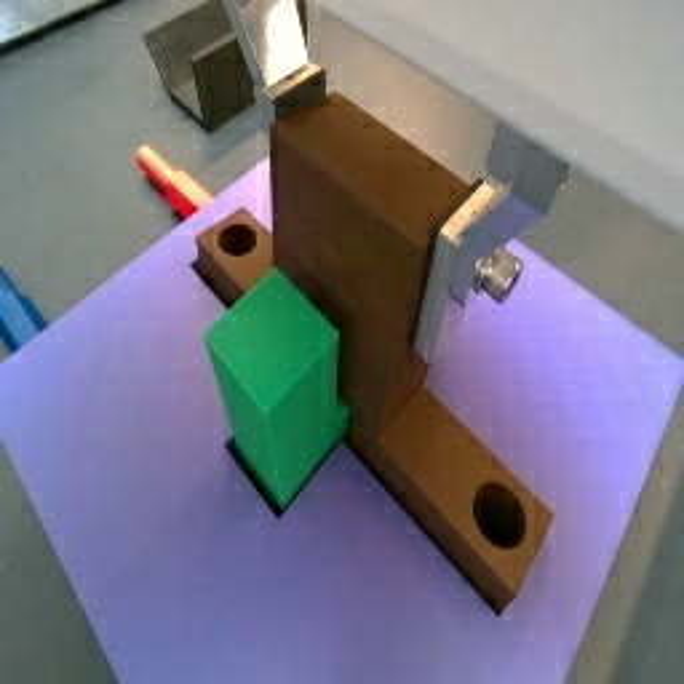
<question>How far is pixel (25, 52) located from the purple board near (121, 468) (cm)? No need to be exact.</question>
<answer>43</answer>
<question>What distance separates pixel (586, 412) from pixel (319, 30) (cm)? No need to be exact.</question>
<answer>40</answer>
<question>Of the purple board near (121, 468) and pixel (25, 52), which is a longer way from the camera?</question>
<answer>pixel (25, 52)</answer>
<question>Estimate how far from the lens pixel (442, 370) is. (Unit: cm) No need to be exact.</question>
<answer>19</answer>
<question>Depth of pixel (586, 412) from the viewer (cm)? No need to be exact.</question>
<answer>18</answer>
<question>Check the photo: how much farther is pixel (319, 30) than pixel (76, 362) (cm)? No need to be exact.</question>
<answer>26</answer>
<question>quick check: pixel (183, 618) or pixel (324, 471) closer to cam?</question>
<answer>pixel (183, 618)</answer>
